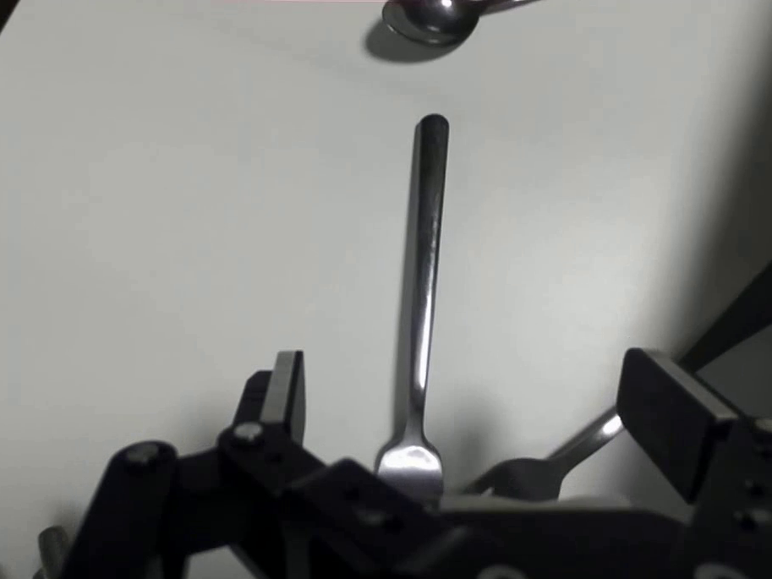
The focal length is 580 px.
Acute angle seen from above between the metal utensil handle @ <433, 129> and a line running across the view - 87°
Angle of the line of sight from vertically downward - 12°
